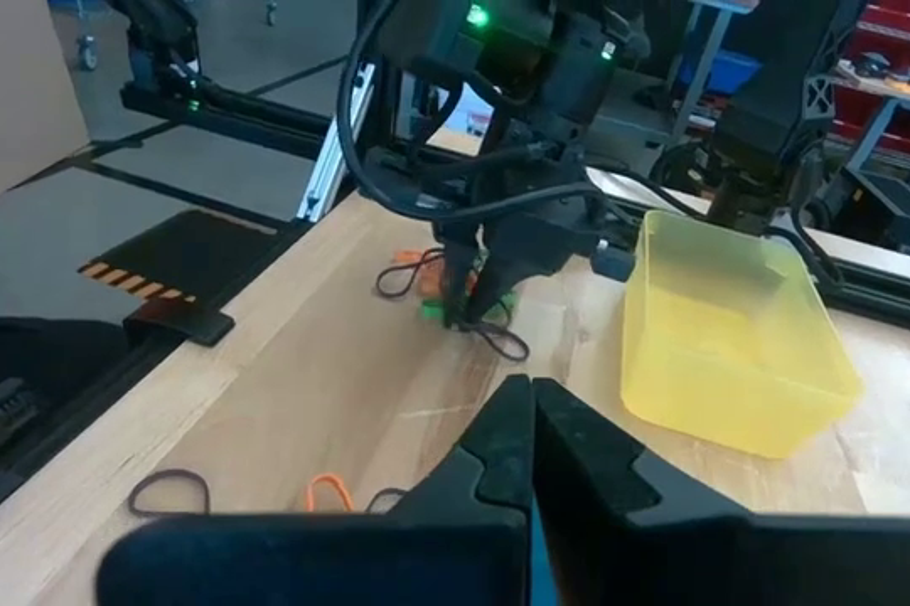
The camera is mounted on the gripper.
> side-to-side offset of the yellow basket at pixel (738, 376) from fingertips
In centimeters, please.
13.3 cm to the right
> How far past the fingertips, in the pointing direction, is the yellow basket in centimeters?
17.6 cm
